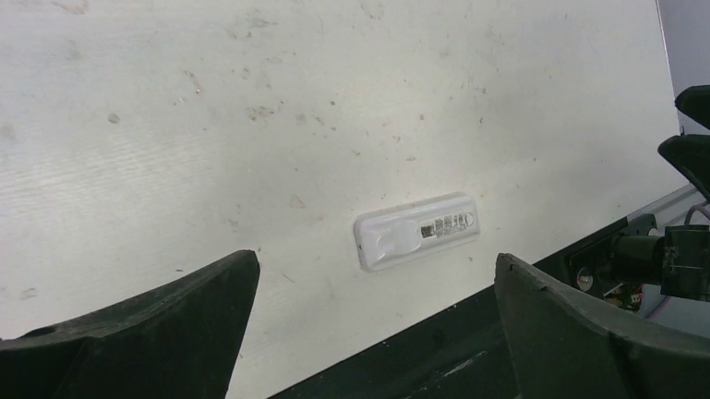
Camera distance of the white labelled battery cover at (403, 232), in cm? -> Around 36.4cm.
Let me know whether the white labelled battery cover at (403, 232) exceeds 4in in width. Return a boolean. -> false
